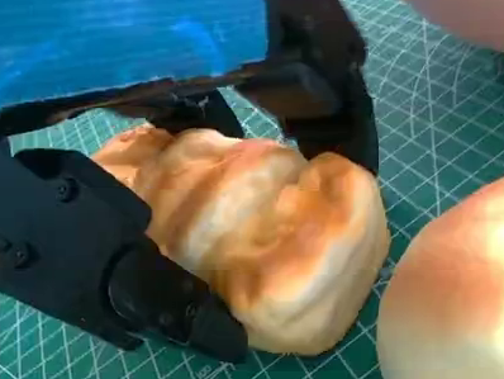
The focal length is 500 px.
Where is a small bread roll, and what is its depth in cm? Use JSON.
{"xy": [280, 230], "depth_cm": 12.6}
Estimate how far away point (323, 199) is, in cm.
12.0
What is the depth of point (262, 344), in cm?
12.3
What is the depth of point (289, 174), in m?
0.130
